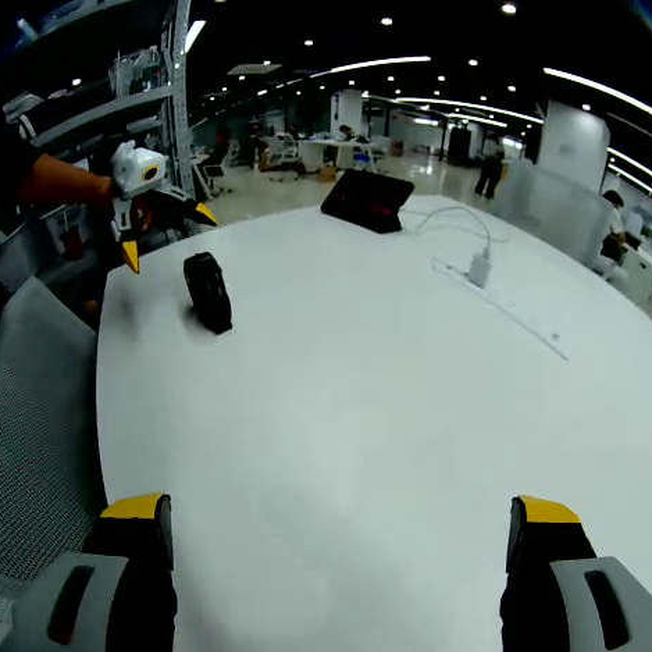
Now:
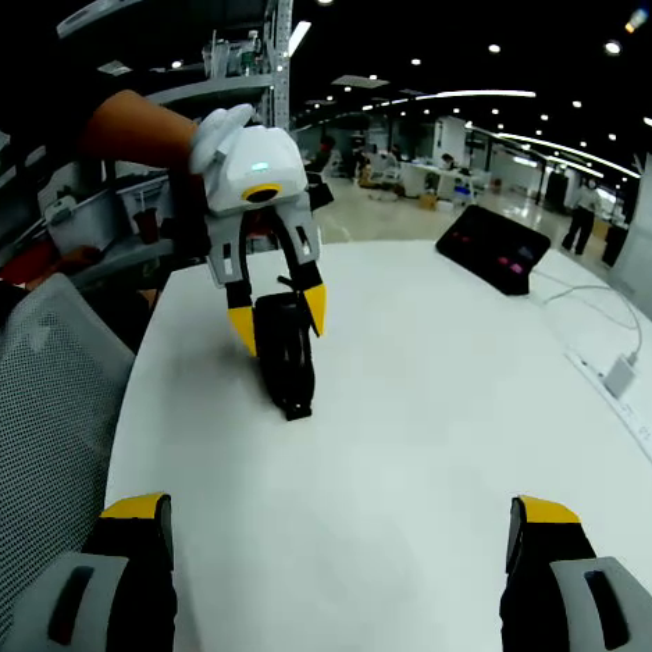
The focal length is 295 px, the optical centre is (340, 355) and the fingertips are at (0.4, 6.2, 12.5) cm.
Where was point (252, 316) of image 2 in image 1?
[184, 274]
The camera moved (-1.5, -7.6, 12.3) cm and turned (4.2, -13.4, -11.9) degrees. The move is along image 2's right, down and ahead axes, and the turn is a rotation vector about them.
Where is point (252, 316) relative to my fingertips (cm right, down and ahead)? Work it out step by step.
In image 1: (184, 274)
Lens distortion: too large to triangulate
Depth ≈ 24.5 cm
Right of the camera ≈ -7.6 cm
Down from the camera ≈ -3.4 cm
From the fingertips = (right, down, depth) - fingertips = (-7.6, -3.4, 24.5) - (0.4, 6.2, 12.5) = (-8.0, -9.6, 12.0) cm
Is that point where the fingertips would close? no
